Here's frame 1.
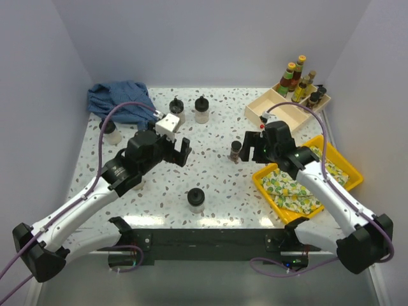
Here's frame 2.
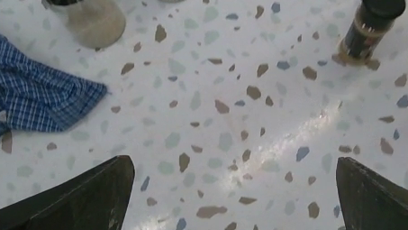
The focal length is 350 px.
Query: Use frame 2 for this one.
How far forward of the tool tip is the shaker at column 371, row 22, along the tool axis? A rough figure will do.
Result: around 204 millimeters
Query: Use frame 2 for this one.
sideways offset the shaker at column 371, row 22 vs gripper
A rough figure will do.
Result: right: 124 millimeters
